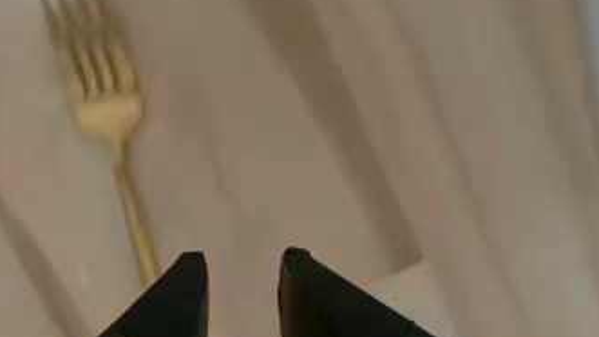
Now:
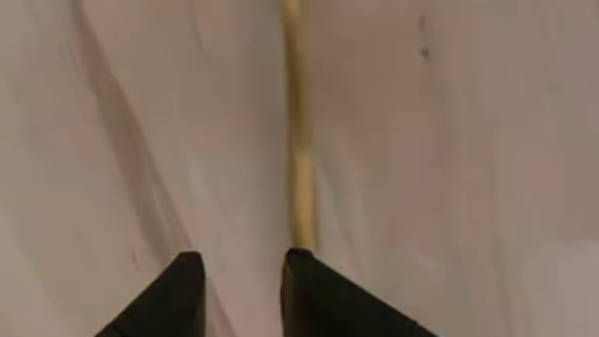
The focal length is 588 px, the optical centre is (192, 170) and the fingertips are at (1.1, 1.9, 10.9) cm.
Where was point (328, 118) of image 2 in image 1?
[165, 229]
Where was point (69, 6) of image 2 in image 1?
out of view
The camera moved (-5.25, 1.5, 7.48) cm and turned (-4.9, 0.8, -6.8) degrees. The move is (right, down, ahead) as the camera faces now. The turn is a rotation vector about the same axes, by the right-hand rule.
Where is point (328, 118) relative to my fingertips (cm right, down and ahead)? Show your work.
In image 1: (165, 229)
Lens distortion: small
Without the rotation = (165, 229) rotated by (4.9, -0.8, 6.8) degrees = (153, 175)
Shift in x = 153 - 328 = -175 px
Pixels from centre = 153 - 192 = -39 px
Depth = (focal length * move right - pixels from centre * move ahead) / shift = (588 * (-5.25) - (-39) * 7.48) / (-175) = (-3087 - (-291.72)) / (-175) = -2795.28 / (-175) = 16.0 cm
Right of the camera = (x - centre x) * depth / focal length = (328 - 192) * 16.0 / 588 = 3.7 cm
Down from the camera = (y - centre y) * depth / focal length = (118 - 170) * 16.0 / 588 = -1.4 cm
From the fingertips = (right, down, depth) - fingertips = (3.7, -1.4, 16.0) - (1.1, 1.9, 10.9) = (2.6, -3.3, 5.1) cm
Between the fingers? no
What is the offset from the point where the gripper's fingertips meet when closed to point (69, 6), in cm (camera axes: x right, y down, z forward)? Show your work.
In image 1: out of view, so can't triangulate
Depth by eye ≈ 15.1 cm
Right of the camera = (x - centre x) * depth / focal length = (69 - 192) * 15.1 / 588 = -3.2 cm
Down from the camera = (y - centre y) * depth / focal length = (6 - 170) * 15.1 / 588 = -4.2 cm
From the fingertips = (right, down, depth) - fingertips = (-3.2, -4.2, 15.1) - (1.1, 1.9, 10.9) = (-4.3, -6.1, 4.2) cm
Between the fingers? no
